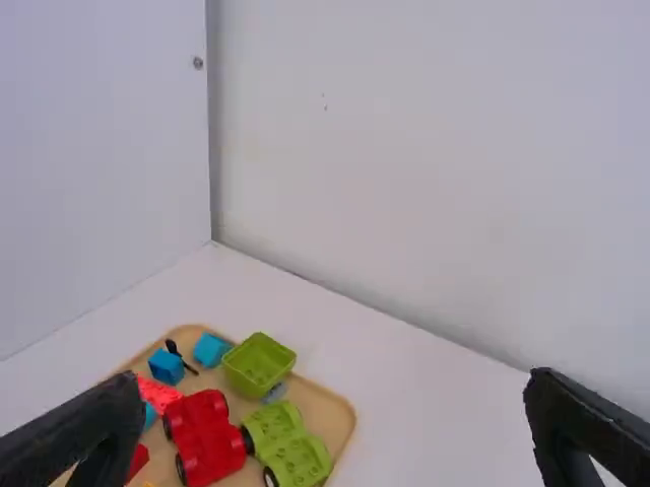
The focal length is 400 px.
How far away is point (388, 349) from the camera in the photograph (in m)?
0.56

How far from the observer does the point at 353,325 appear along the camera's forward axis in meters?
0.60

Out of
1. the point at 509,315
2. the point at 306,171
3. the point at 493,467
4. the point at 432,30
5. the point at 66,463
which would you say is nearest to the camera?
the point at 66,463

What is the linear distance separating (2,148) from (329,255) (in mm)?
440

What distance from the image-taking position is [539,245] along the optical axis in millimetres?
509

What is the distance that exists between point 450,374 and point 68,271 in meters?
0.51

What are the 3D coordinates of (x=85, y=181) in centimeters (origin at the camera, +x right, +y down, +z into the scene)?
(-29.7, -8.0, 47.1)

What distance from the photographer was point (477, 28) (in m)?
0.44

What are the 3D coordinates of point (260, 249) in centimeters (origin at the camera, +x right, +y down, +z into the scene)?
(-13.6, 0.3, 73.7)

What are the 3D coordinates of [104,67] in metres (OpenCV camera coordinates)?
(-0.259, -0.203, 0.442)

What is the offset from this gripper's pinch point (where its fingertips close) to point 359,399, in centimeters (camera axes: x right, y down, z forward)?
(3.0, 15.0, 38.6)

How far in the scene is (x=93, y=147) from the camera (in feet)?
1.53

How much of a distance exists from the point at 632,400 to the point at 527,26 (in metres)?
0.50

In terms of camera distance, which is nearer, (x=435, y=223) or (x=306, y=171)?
(x=435, y=223)

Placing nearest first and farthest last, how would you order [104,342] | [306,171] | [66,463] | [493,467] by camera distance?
[66,463]
[493,467]
[104,342]
[306,171]

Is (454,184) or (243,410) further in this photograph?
(454,184)

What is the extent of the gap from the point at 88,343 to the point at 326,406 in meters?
0.31

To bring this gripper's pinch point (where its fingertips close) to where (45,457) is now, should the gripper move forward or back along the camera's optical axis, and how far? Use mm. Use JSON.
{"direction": "back", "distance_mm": 31}

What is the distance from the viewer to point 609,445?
2.64 inches

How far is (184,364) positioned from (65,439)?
44.3 centimetres

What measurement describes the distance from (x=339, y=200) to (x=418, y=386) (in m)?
0.29

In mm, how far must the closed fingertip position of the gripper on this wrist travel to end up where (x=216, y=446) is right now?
342

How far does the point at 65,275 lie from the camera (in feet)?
1.61

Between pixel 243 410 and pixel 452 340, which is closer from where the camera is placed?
pixel 243 410

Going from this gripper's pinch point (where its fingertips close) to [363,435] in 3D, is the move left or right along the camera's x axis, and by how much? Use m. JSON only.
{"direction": "right", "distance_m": 0.032}

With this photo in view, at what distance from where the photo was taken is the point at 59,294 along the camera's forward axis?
49.4 cm

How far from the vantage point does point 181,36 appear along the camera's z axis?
52.1cm
